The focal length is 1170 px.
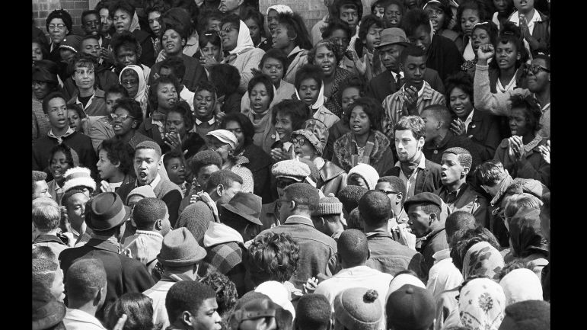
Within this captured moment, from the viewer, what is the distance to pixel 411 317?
513 centimetres

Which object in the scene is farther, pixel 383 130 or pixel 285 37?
pixel 285 37

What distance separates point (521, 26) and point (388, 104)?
5.06ft

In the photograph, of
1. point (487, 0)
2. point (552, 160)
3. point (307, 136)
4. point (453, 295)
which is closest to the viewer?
point (552, 160)

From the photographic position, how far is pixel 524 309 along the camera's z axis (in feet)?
15.7

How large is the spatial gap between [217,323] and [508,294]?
4.63 feet

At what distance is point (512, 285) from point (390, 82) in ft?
18.5

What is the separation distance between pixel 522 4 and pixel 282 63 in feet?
7.94

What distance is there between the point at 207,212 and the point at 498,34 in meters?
4.19

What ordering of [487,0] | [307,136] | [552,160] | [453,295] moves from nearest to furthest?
1. [552,160]
2. [453,295]
3. [307,136]
4. [487,0]

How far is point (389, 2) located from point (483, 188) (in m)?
4.01

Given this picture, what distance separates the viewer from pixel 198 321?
555 cm

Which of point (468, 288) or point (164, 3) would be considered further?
point (164, 3)

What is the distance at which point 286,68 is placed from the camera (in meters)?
11.9

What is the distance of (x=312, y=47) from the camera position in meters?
12.5

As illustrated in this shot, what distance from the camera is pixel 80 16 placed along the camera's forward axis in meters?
15.9

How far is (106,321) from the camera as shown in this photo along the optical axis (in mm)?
5788

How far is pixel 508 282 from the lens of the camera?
18.7 feet

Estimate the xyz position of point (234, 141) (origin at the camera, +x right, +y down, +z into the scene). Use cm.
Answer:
(-51, -20, 1014)

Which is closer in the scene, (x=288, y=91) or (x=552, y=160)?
(x=552, y=160)

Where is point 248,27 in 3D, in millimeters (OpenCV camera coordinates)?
(-495, -1518, 12897)

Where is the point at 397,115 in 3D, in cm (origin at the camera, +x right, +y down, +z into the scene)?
(96, -45, 1073)

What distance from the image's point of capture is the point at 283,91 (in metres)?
11.5
